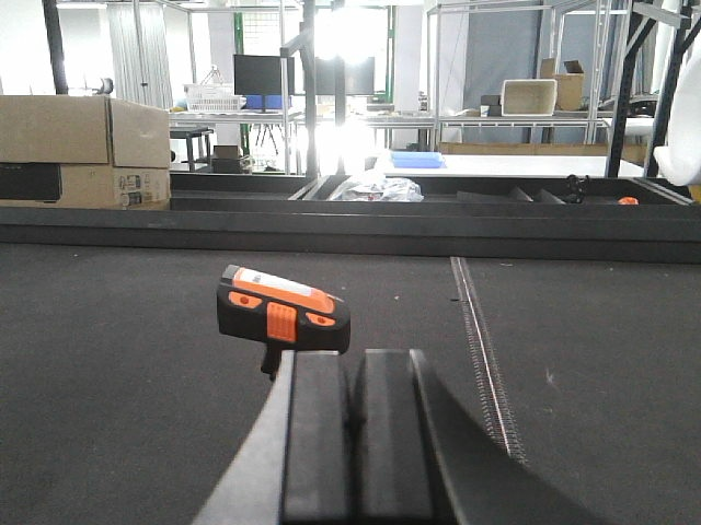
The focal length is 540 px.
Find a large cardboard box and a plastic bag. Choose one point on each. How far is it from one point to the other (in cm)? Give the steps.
Large cardboard box: pixel (103, 147), depth ≈ 107.7 cm
Plastic bag: pixel (368, 186), depth ≈ 176.9 cm
Difference in the image plane ≈ 54.4 cm
Depth difference = 176.9 - 107.7 = 69.2 cm
Total distance = sqrt(difference in the image plane^2 + depth difference^2) = sqrt(54.4^2 + 69.2^2) = 88.0 cm
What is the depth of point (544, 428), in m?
0.532
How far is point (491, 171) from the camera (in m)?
2.261
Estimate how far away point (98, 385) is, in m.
0.612
